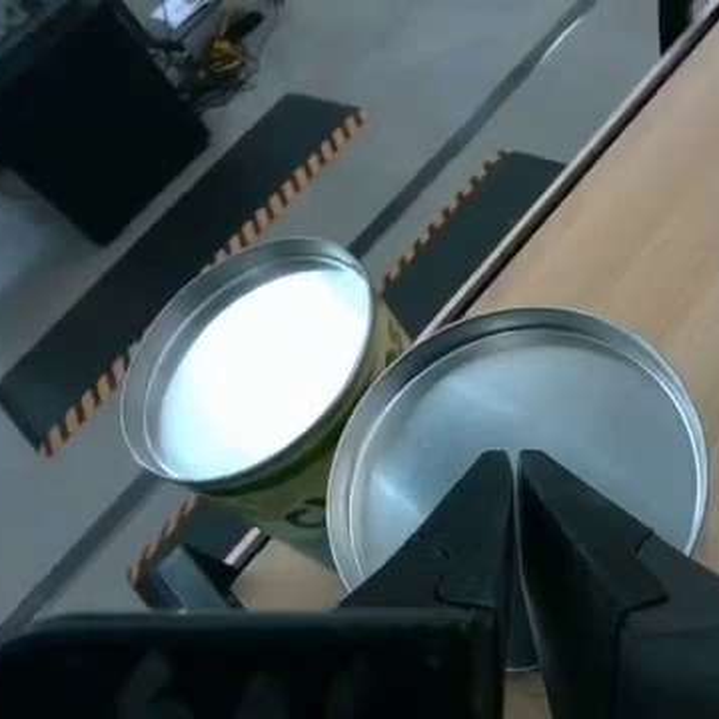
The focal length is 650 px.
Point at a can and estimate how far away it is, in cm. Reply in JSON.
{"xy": [274, 338], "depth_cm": 15.0}
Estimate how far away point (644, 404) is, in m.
0.122
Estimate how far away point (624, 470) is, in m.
0.117
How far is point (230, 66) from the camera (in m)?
2.660
